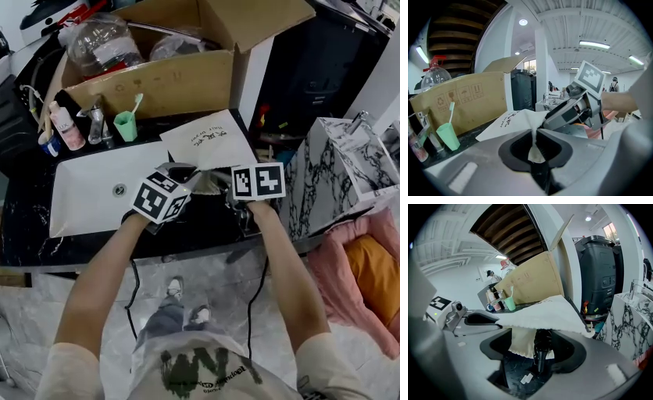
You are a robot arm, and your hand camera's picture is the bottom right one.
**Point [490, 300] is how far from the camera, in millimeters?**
Approximately 490 millimeters.

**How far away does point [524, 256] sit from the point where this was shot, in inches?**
Approximately 70.2 inches.

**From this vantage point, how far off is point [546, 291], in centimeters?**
Approximately 36.6 centimeters.

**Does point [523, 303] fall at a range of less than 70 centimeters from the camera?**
Yes.

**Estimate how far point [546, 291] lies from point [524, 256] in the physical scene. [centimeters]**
Approximately 214.0 centimeters.

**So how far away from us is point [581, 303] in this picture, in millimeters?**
Approximately 614 millimeters.

